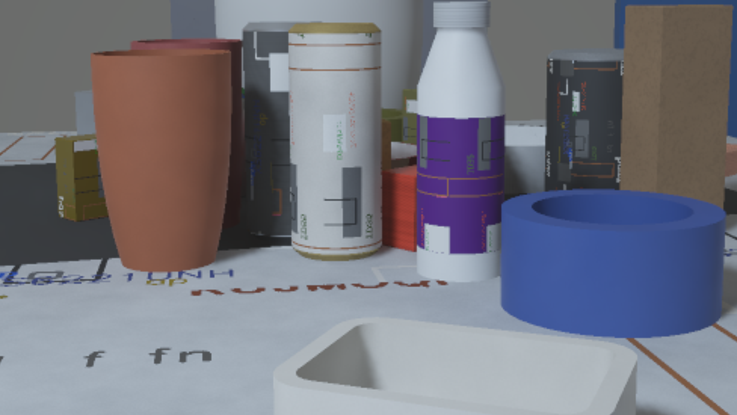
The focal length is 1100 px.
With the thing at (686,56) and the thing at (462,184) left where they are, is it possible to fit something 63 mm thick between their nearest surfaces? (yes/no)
yes
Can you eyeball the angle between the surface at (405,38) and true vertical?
2 deg
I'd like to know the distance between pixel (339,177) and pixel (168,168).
95 mm
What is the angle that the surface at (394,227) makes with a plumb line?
0 deg
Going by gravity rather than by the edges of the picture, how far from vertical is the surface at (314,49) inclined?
0 deg
